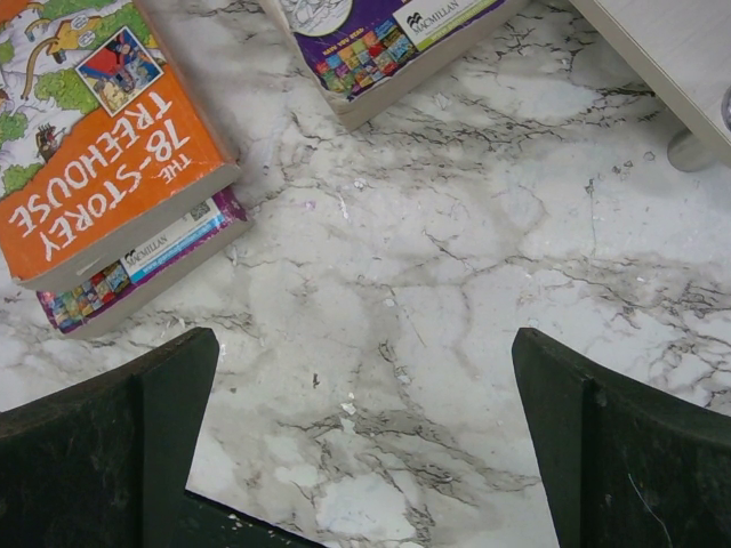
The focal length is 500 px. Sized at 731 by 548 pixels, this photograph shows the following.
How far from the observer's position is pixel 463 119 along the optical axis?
290 millimetres

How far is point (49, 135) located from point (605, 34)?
0.970 ft

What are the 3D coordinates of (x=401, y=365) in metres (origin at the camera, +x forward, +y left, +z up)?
(0.291, -0.021, -0.054)

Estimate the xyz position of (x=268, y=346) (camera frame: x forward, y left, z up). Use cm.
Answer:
(30.7, 5.9, -4.5)

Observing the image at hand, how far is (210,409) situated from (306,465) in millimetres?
70

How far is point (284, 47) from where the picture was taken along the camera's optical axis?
314mm

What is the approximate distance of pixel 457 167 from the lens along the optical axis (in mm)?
290

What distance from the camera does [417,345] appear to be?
290 mm

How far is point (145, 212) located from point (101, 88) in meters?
0.08

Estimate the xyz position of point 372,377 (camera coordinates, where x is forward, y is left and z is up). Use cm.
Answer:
(29.4, -0.5, -6.1)

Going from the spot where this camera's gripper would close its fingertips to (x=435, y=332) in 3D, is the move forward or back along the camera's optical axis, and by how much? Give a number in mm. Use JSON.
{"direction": "forward", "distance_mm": 139}

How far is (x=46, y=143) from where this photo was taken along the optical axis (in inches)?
11.08

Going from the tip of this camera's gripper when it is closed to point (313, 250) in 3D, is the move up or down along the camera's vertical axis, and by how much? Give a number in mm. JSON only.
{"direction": "up", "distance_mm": 34}

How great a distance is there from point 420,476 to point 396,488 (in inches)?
0.63

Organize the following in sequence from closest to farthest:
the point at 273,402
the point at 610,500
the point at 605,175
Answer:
the point at 610,500 < the point at 605,175 < the point at 273,402

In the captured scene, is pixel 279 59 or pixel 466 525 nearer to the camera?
pixel 466 525

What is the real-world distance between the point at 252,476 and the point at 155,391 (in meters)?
0.22

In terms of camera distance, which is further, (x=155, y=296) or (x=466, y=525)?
(x=155, y=296)

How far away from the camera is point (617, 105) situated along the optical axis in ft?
0.90

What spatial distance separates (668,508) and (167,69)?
298 mm

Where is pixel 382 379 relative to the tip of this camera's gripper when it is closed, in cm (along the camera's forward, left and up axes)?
(14.4, -1.1, -4.3)

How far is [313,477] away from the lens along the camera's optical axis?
0.30 metres

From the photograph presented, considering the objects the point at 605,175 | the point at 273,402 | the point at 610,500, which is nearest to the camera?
the point at 610,500

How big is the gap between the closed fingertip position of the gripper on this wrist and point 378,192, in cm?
16.4

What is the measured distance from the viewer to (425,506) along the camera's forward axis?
28.5 cm

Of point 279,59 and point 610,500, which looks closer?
point 610,500

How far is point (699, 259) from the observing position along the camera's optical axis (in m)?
0.26
